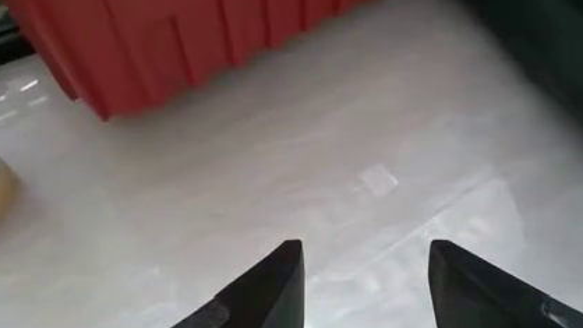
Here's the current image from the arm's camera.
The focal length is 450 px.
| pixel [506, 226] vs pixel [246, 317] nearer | Pixel [246, 317] |
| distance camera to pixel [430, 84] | 33.7 centimeters |
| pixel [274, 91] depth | 32.8 centimeters |
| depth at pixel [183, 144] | 29.9 centimeters |
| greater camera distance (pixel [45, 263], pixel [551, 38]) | Pixel [551, 38] |
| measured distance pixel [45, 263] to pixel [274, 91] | 17.8 centimeters |
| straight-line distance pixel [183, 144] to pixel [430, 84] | 18.5 centimeters |
